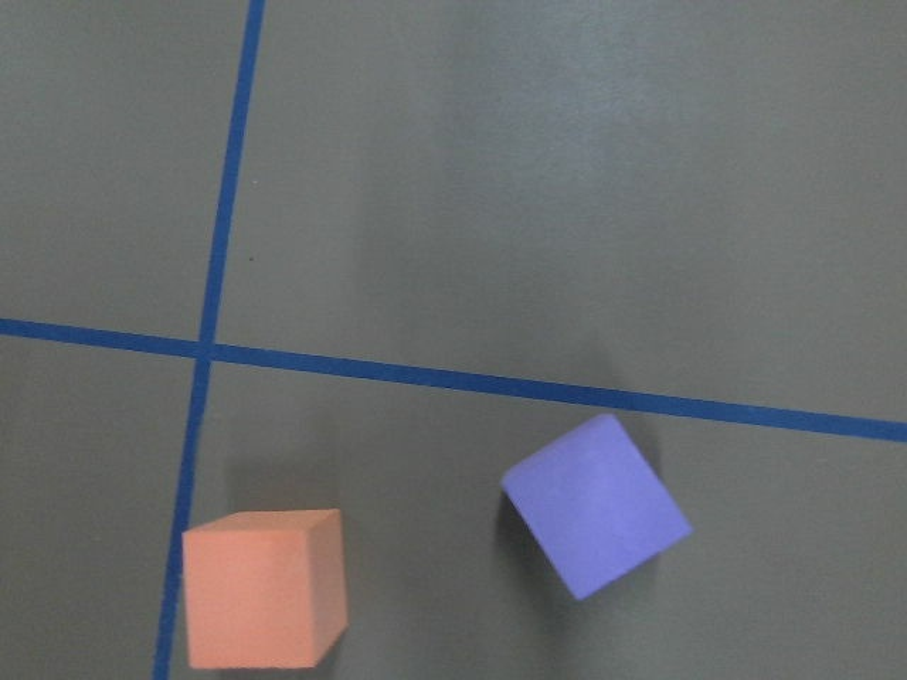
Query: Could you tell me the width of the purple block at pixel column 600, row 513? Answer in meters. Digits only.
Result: 0.058
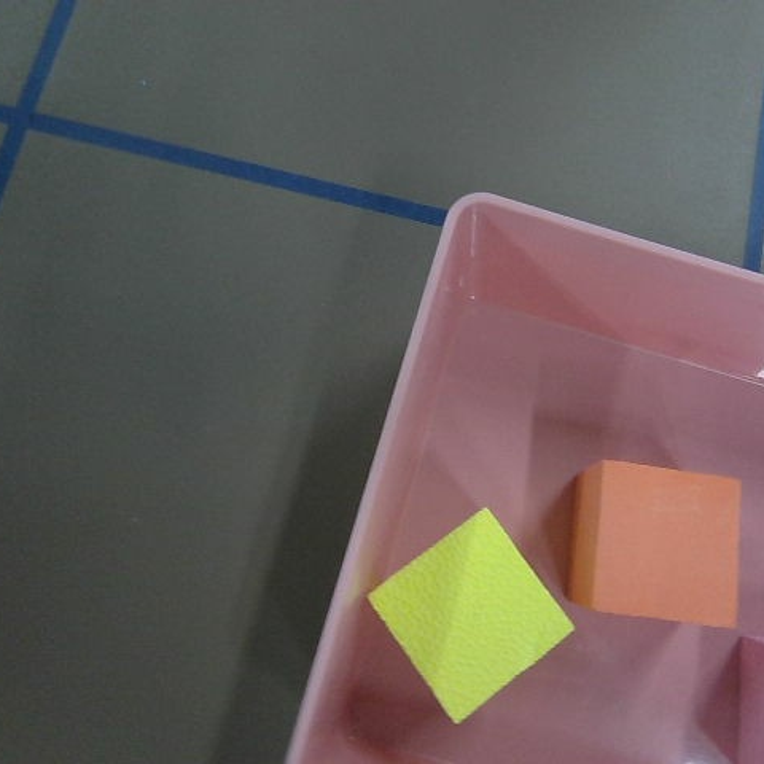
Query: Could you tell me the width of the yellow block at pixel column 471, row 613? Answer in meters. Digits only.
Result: 0.061
